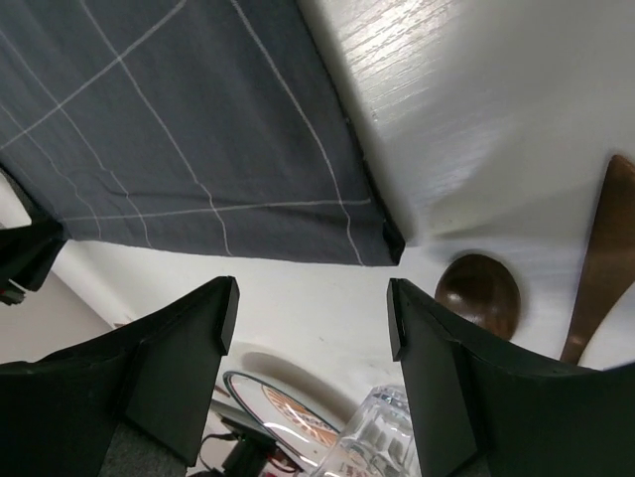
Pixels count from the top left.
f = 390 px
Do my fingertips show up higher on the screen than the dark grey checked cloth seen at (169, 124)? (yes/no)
no

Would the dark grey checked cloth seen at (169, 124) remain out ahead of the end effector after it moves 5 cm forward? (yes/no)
yes

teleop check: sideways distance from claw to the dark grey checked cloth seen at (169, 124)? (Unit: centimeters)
left by 7.2 cm

